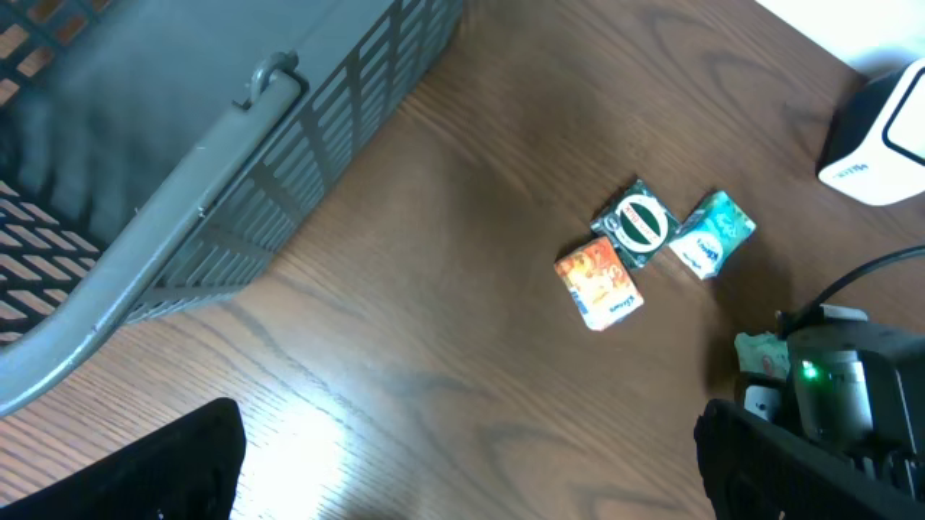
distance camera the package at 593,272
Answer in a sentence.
The camera's distance to the package at 593,272 comes out to 42.9 centimeters.

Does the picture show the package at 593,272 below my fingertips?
Nope.

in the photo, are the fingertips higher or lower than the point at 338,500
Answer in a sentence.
In the photo, the fingertips appear higher than the point at 338,500.

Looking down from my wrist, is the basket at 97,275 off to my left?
yep

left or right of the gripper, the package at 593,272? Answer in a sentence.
Aligning the TCP with the package at 593,272 requires a shift to the right.

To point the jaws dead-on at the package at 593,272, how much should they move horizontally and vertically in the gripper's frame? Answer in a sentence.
The alignment correction needed for the package at 593,272 in the gripper's own frame is 11.6 centimeters to the right and 12.6 centimeters down.

